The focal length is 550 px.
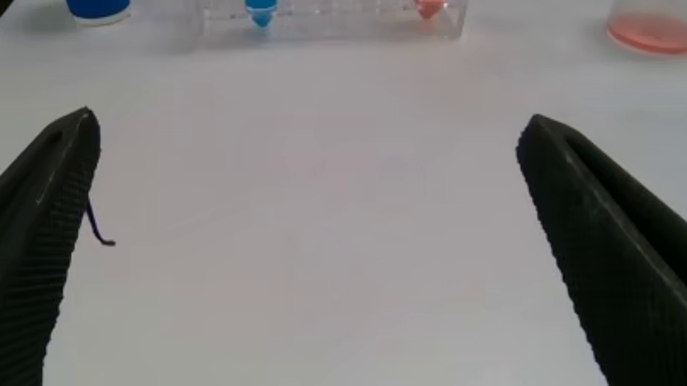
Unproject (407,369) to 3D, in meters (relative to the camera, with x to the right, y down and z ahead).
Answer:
(0.028, 0.082, 0.272)

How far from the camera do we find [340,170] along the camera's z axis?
1.189 feet

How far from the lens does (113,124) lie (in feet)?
1.252

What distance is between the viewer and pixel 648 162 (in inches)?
15.22

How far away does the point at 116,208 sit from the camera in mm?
326

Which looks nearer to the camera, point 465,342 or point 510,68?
point 465,342

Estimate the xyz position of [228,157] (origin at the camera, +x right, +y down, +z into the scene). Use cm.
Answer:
(-7.8, -2.4, 36.5)

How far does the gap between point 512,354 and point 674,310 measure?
0.695ft

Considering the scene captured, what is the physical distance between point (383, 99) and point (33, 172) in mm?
347

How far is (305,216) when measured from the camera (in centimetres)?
33.3

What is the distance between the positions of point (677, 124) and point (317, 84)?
0.253m

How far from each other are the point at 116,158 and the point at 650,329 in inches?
13.28

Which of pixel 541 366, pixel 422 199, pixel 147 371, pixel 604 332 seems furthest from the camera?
pixel 422 199

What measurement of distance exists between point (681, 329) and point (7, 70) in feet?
1.608

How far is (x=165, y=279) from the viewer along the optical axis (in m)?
0.294

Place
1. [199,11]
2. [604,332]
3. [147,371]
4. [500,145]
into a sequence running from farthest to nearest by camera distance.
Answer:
[199,11], [500,145], [147,371], [604,332]

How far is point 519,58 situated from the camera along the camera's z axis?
469mm

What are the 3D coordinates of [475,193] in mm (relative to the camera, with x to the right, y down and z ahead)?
(79, -1, 356)

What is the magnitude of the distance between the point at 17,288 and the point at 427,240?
270 mm

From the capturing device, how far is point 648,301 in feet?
0.285

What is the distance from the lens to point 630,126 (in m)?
0.412

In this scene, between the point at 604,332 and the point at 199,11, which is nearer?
the point at 604,332

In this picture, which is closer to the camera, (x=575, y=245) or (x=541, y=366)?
(x=575, y=245)
